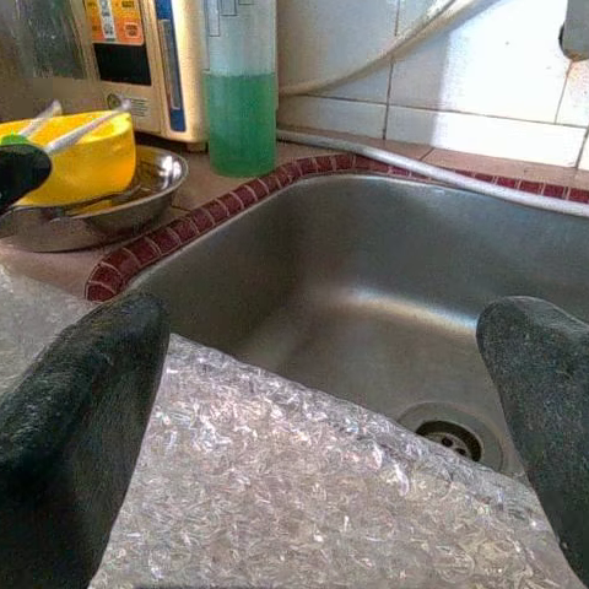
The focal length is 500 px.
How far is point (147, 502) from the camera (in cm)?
13.6
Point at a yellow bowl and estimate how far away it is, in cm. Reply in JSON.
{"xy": [93, 168], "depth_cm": 31.0}
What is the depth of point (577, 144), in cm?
45.7
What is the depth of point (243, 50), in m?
0.383
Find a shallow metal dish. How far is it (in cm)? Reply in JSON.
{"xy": [65, 227], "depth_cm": 29.2}
